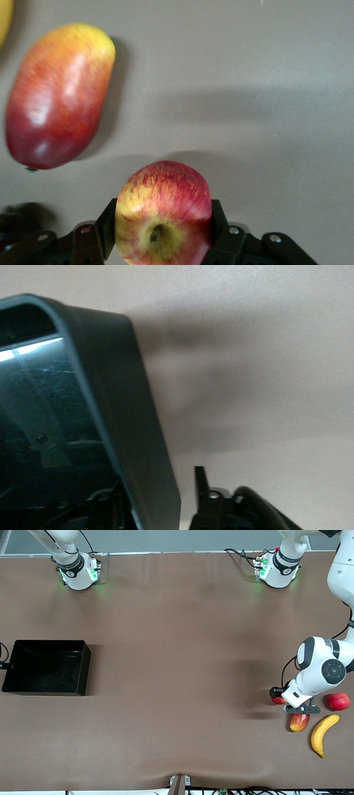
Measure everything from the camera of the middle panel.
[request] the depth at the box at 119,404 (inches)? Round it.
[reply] Estimated at 5 in.
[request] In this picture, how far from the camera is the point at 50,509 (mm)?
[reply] 104 mm or so.
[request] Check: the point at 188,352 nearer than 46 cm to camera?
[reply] yes
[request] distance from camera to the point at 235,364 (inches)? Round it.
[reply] Maybe 7 in.
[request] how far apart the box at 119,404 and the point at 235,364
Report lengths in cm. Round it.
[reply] I get 10 cm.
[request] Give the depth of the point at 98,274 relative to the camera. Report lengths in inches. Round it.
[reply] 7 in.
